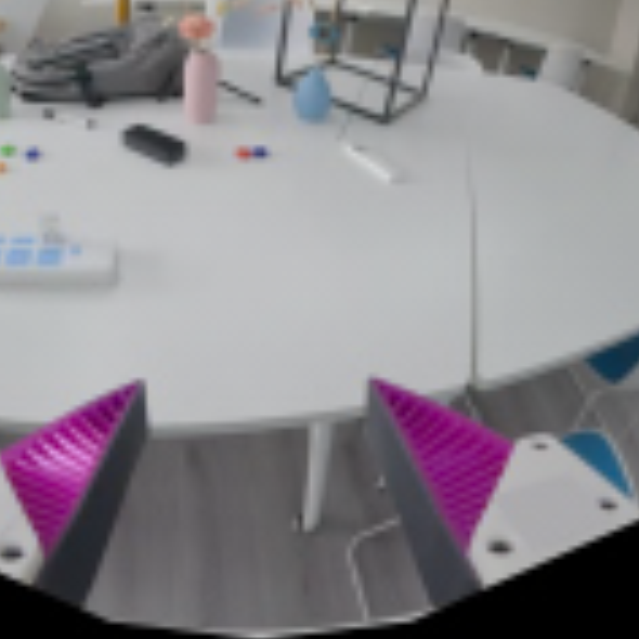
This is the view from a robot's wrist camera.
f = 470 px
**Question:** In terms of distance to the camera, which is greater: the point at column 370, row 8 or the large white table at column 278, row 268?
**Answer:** point at column 370, row 8

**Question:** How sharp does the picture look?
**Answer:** Blurry and low resolution

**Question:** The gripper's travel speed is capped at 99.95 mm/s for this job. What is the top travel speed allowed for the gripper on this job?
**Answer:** The gripper's travel speed is capped at 99.95 mm/s.

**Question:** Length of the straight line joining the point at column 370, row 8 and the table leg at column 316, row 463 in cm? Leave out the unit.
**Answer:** 258.0

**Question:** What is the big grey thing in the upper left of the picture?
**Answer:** It looks like a grey backpack lying on the table.

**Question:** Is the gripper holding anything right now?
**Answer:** No, its jaws are open and nothing is between them.

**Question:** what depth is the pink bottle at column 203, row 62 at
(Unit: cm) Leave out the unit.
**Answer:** 84.6

